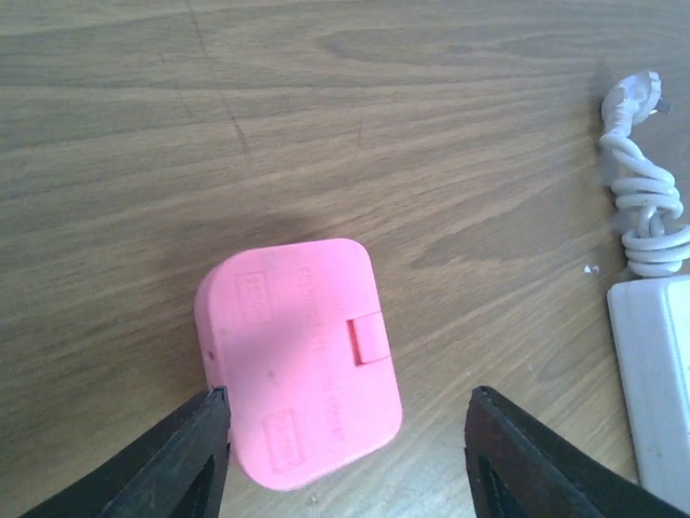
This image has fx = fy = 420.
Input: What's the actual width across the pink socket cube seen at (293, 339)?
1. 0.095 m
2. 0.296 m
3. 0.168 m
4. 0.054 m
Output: 4
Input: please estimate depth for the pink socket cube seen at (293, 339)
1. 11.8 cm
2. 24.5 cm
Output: 1
